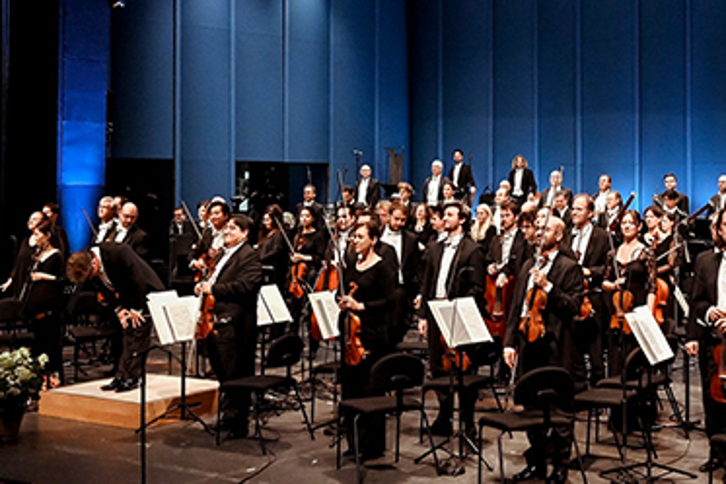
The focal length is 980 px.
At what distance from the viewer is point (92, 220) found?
1372 cm

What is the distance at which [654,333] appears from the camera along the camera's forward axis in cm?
590

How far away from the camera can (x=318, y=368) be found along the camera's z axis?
780cm

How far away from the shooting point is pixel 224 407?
7.62 m

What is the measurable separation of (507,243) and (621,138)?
11.8m

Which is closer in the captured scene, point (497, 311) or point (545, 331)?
point (545, 331)

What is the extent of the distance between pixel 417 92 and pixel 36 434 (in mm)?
15241

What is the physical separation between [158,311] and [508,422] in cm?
242

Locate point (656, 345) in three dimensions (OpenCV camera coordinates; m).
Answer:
(1.77, 0.62, 5.89)

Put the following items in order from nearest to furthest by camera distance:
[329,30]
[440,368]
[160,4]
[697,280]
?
[697,280] < [440,368] < [160,4] < [329,30]

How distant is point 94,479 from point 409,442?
234 cm

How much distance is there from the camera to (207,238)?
10.1 m

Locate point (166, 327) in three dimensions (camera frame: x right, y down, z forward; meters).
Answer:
(-1.30, 0.56, 6.51)

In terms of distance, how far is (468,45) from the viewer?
21139 millimetres

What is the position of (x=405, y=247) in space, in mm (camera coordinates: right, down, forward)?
(408, 52, 9316)

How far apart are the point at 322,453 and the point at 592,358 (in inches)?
100

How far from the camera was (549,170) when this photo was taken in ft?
67.0

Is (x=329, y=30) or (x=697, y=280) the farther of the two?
(x=329, y=30)

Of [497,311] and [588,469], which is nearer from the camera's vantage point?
[588,469]

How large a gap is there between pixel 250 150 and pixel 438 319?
11.8 metres

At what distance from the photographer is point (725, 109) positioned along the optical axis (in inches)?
739

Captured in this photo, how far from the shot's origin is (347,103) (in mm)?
19749

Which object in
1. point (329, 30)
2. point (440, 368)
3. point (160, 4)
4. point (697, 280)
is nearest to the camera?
point (697, 280)
